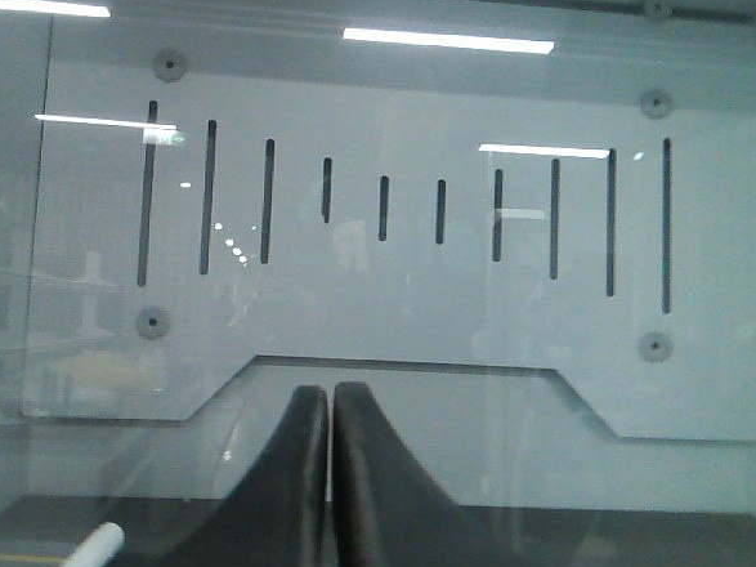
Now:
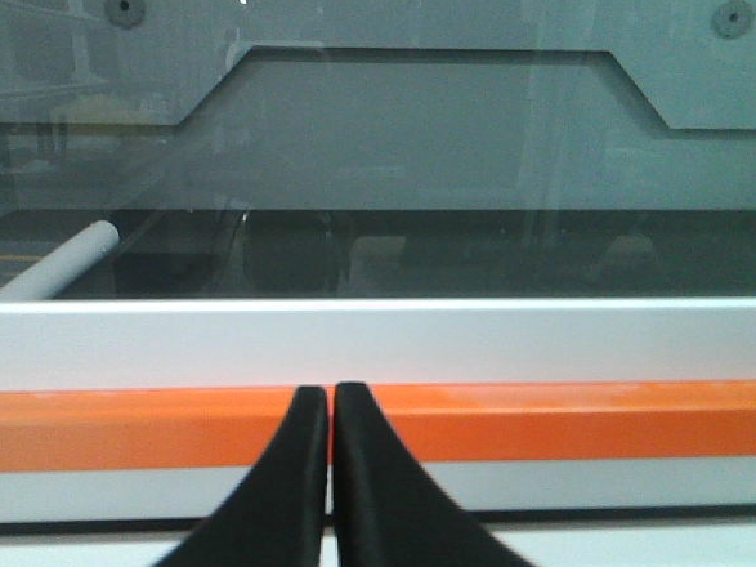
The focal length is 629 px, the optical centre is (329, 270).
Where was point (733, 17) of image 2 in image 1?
[654, 346]
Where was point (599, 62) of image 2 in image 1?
[546, 377]
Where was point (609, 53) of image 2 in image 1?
[554, 371]
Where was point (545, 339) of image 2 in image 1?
out of view
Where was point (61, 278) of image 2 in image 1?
out of view
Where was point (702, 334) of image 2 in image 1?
out of view
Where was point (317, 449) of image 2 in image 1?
on the gripper
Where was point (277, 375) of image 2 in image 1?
out of view
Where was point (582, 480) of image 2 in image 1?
out of view
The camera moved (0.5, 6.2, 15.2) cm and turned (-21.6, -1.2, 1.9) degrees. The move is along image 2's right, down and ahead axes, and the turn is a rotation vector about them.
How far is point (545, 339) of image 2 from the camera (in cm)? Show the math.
Same point in image 1: out of view, so can't triangulate
Depth by eye ≈ 26.0 cm
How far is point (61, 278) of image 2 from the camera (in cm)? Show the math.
Same point in image 1: out of view, so can't triangulate
Depth by eye ≈ 58.7 cm
